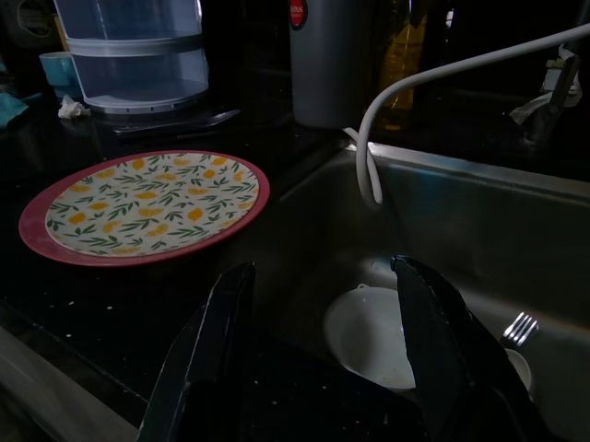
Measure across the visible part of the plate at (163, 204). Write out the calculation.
Real size ≈ 20.5 cm
Opposite edges: (18, 229), (268, 187)
Size in pixels = √((268 - 18)² + (229 - 187)²) = 254 px
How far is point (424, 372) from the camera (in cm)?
8.4
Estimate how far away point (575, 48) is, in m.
0.399
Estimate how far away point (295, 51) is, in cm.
51.3
